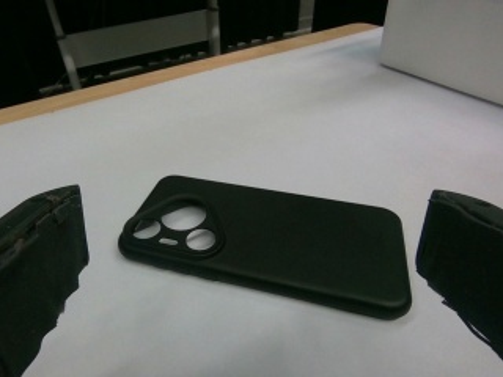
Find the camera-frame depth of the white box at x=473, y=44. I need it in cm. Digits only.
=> 33.4
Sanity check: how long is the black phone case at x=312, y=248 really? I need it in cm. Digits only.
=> 16.3
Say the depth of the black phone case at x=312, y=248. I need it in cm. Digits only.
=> 19.5
